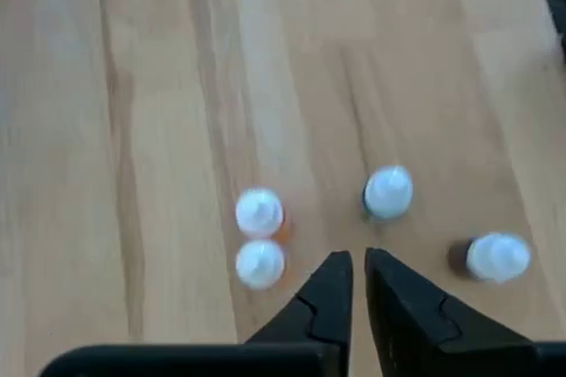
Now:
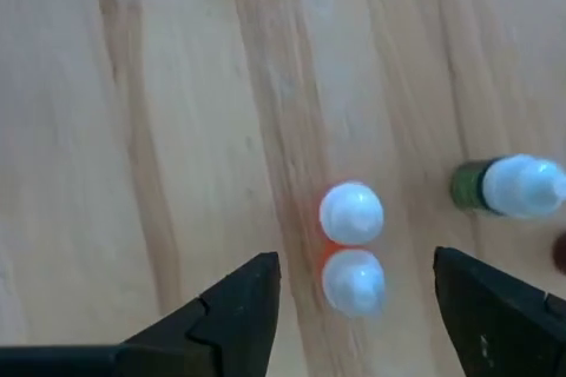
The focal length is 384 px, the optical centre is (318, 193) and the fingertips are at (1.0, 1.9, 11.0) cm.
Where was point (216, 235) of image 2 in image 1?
[174, 241]
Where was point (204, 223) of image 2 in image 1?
[165, 232]
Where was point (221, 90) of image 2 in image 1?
[185, 138]
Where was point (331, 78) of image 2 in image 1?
[266, 128]
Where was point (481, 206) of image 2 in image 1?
[368, 213]
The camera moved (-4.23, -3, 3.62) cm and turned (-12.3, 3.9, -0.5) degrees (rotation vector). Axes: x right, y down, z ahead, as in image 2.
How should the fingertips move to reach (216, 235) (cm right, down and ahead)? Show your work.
Match in image 1: (174, 241)
Lens distortion: small
With the camera's turn undone = (174, 241) rotated by (12.3, -3.9, 0.5) degrees = (144, 157)
Shift in y = 157 - 235 = -78 px
Pixels from centre = 157 - 193 = -36 px
Depth = (focal length * move down - pixels from centre * move ahead) / shift = (384 * (-3) - (-36) * 3.62) / (-78) = (-1152 - (-130.32)) / (-78) = -1021.68 / (-78) = 13.1 cm
Right of the camera = (x - centre x) * depth / focal length = (216 - 318) * 13.1 / 384 = -3.5 cm
Down from the camera = (y - centre y) * depth / focal length = (235 - 193) * 13.1 / 384 = 1.4 cm
Offset = (right, down, depth) - fingertips = (-3.5, 1.4, 13.1) - (1.0, 1.9, 11.0) = (-4.5, -0.5, 2.1) cm
Would closing now pinch that exact spot? no
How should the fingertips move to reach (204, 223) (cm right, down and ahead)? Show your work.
Match in image 1: (165, 232)
Lens distortion: small
With the camera's turn undone = (165, 232) rotated by (12.3, -3.9, 0.5) degrees = (133, 148)
Shift in y = 148 - 223 = -75 px
Pixels from centre = 148 - 193 = -45 px
Depth = (focal length * move down - pixels from centre * move ahead) / shift = (384 * (-3) - (-45) * 3.62) / (-75) = (-1152 - (-162.9)) / (-75) = -989.1 / (-75) = 13.2 cm
Right of the camera = (x - centre x) * depth / focal length = (204 - 318) * 13.2 / 384 = -3.9 cm
Down from the camera = (y - centre y) * depth / focal length = (223 - 193) * 13.2 / 384 = 1.0 cm
Offset = (right, down, depth) - fingertips = (-3.9, 1.0, 13.2) - (1.0, 1.9, 11.0) = (-4.9, -0.9, 2.2) cm
Would closing now pinch that exact spot? no
